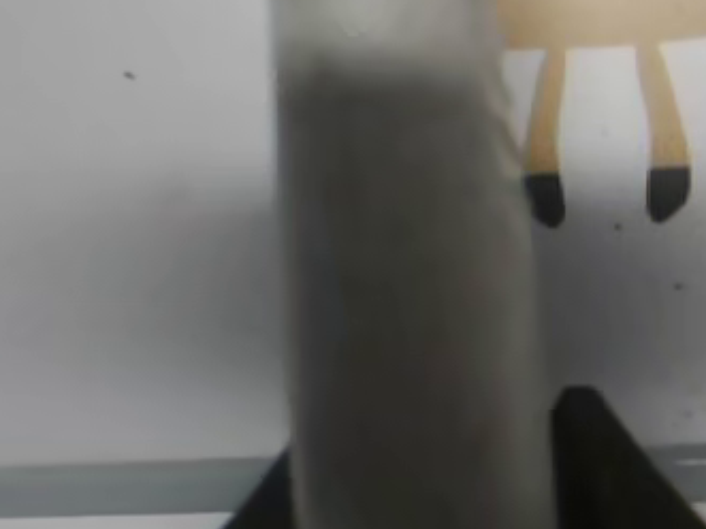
What is the distance between the camera and pixel (600,227)? -> That's 116 mm.
What is the distance between the camera and pixel (207,150)? -> That's 126 mm.
What is the distance between the camera and pixel (120,485)? -> That's 141 mm.
What is the distance between the camera and pixel (348,474)? -> That's 79 mm.
